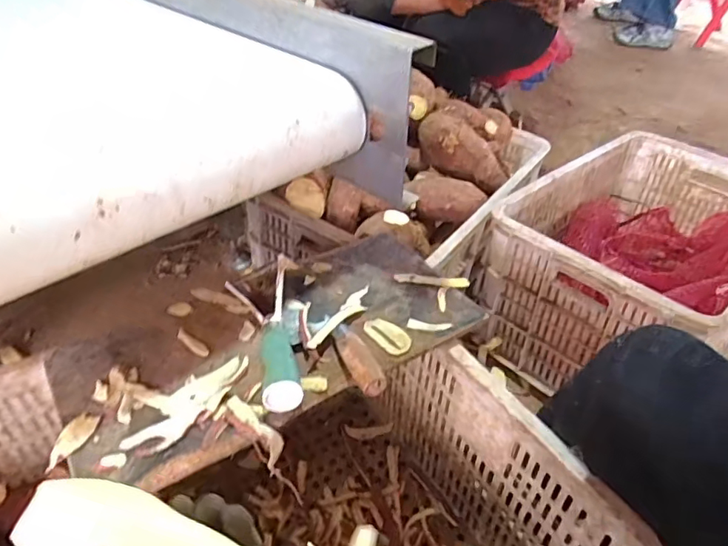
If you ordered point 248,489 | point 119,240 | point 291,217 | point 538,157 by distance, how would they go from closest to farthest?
point 119,240 < point 248,489 < point 291,217 < point 538,157

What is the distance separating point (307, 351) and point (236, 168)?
0.661 ft

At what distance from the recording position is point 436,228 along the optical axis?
935mm

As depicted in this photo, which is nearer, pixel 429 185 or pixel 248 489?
pixel 248 489

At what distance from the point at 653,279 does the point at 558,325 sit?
20.1cm

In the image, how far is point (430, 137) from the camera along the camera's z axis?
3.002ft

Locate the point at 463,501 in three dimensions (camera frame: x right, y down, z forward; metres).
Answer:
(0.133, 0.305, 0.707)

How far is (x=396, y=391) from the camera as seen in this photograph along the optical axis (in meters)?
0.769

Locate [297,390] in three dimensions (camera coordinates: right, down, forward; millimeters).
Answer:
(-64, 112, 512)

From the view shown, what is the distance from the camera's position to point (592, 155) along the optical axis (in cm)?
98.8

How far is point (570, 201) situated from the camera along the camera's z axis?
102.8cm

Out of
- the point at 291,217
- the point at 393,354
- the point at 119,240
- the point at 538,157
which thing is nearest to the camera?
the point at 119,240

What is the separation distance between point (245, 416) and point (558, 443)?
0.995 ft

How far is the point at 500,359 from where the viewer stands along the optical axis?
94.9 cm

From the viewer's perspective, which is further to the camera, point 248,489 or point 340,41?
point 248,489

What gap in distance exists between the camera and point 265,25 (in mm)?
713

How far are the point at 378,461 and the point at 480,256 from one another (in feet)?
1.379

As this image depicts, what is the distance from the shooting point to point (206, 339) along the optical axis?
59.6 centimetres

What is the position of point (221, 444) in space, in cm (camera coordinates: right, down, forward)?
(-13.1, 15.8, 49.4)

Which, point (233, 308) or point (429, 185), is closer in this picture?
point (233, 308)

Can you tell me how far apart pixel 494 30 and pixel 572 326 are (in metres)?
0.819

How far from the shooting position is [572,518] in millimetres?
525

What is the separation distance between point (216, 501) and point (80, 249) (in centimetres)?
26.6
